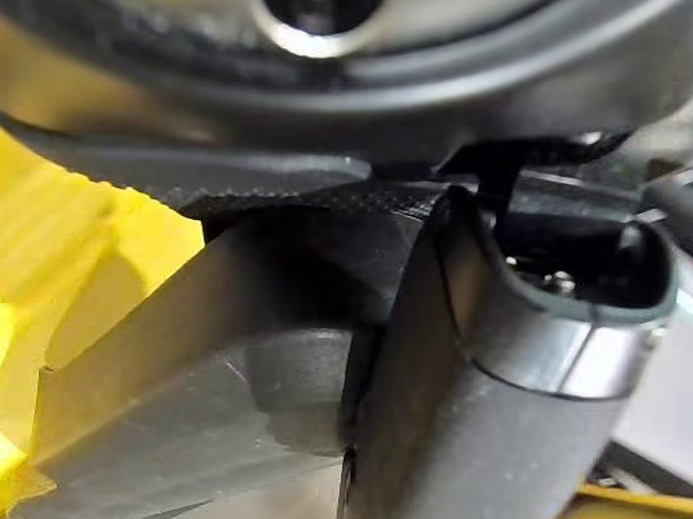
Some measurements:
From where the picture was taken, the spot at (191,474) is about 0.11 meters away.
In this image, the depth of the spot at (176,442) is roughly 0.10 meters.
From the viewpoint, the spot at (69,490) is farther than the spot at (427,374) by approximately 0.06 meters.
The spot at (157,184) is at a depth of 0.06 meters.
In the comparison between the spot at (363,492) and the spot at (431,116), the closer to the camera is the spot at (431,116).
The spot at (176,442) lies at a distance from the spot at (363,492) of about 0.05 meters.
